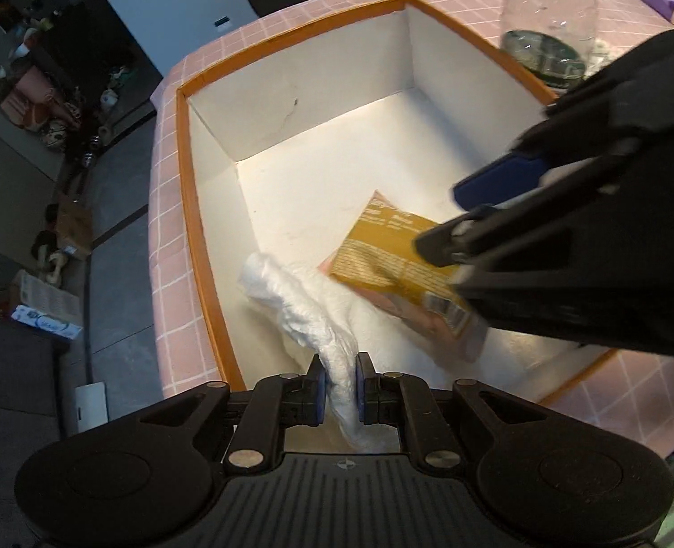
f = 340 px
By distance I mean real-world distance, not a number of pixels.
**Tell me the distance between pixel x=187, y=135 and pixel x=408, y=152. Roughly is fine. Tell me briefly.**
0.19 metres

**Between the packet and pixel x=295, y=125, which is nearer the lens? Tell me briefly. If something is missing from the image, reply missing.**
Should be the packet.

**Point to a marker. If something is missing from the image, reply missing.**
missing

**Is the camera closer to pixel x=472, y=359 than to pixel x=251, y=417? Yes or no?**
no

